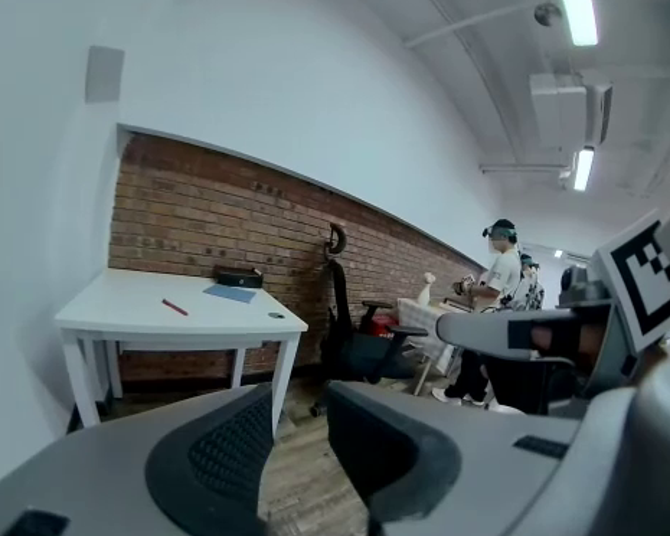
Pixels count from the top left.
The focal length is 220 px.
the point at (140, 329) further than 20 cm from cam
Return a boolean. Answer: True
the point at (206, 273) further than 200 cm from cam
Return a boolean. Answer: False
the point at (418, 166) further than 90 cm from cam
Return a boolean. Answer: True
